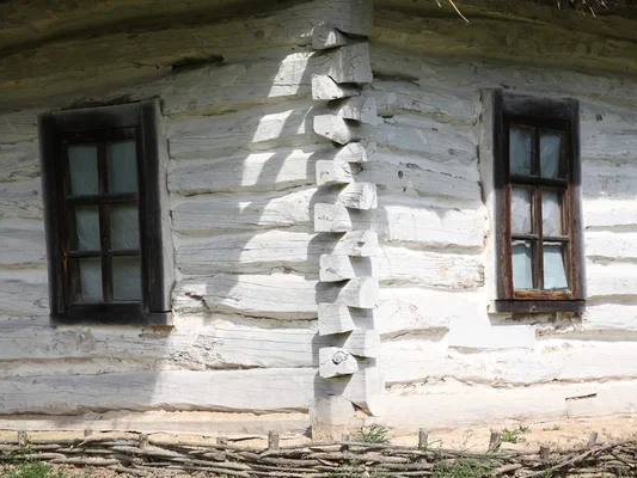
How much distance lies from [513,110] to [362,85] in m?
1.40

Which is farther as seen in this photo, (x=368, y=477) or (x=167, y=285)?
(x=167, y=285)

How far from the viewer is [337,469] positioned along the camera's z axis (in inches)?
287

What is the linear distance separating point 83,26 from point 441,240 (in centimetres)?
267

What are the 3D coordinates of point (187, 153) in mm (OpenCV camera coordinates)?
(-816, -530, 8538)

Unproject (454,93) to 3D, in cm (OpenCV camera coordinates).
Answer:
(87, -92, 873)

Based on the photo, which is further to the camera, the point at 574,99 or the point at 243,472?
the point at 574,99

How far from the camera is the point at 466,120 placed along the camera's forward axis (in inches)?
345

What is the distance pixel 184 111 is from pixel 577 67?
2.85 metres

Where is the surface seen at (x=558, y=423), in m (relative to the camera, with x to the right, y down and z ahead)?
(1.56, 1.20, 8.89)

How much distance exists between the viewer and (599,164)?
9.64 m

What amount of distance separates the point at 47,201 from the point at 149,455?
216 cm

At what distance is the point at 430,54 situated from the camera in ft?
28.3

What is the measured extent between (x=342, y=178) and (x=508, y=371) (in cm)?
189

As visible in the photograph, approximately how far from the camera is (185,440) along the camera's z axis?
26.7 ft

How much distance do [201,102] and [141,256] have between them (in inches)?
41.6

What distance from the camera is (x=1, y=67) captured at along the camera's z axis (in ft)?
29.9

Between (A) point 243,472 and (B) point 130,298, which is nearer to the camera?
(A) point 243,472

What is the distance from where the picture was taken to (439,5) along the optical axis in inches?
324

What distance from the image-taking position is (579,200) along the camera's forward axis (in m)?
9.39

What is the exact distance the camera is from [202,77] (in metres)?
8.47
